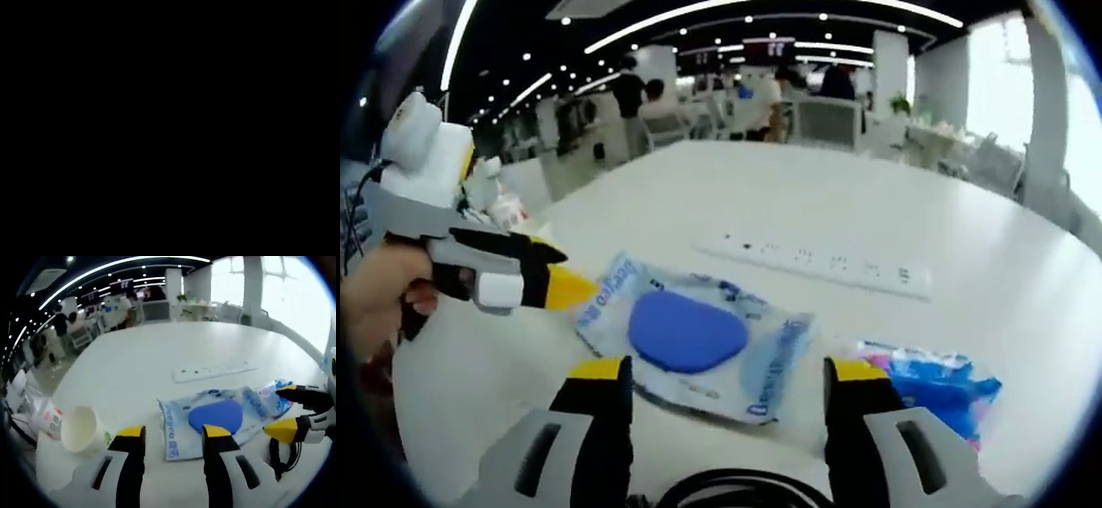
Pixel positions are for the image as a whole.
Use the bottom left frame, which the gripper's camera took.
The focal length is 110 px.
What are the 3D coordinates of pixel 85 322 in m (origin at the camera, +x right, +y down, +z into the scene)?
(-1.895, -1.235, 1.645)

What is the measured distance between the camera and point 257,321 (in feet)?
2.842

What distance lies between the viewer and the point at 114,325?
1724mm

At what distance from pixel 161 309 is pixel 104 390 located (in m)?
1.646

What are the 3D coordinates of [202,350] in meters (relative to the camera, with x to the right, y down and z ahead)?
(0.109, -0.102, 0.379)

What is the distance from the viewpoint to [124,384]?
0.259 m

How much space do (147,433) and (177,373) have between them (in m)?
0.165

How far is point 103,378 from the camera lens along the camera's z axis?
0.277m

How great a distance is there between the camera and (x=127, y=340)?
48.7 cm

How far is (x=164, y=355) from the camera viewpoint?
356 mm

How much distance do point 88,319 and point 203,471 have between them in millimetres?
2933

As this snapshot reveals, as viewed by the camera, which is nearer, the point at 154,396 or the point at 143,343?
the point at 154,396

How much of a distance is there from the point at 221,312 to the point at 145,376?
232.1cm

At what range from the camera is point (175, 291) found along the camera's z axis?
3.881 m

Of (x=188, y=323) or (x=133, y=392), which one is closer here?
(x=133, y=392)

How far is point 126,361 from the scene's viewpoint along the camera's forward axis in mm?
338

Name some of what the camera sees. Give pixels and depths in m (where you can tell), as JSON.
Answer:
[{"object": "clear plastic bag", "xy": [181, 429]}, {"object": "black cable", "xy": [278, 458]}, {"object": "white paper cup", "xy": [81, 429]}, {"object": "blue-and-pink packet", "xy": [273, 394]}, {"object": "white power strip", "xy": [215, 370], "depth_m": 0.290}]
